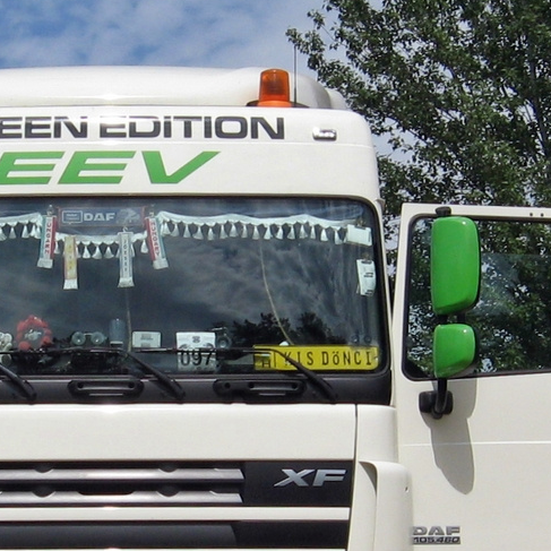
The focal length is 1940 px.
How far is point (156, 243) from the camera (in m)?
9.016
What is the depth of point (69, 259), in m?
8.961
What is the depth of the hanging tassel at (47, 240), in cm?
903.1
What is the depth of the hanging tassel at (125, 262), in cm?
897.7
